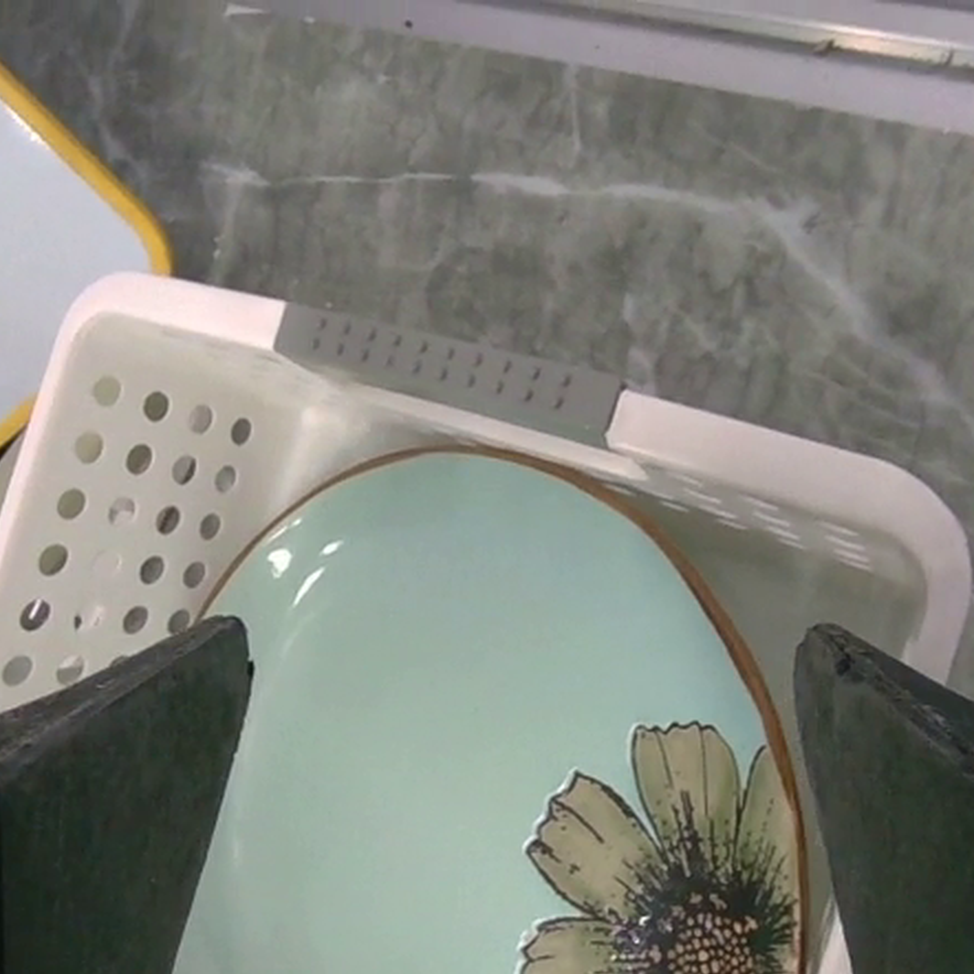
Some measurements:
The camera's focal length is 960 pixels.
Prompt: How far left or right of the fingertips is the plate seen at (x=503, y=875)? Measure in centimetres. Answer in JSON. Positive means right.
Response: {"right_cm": -0.7}

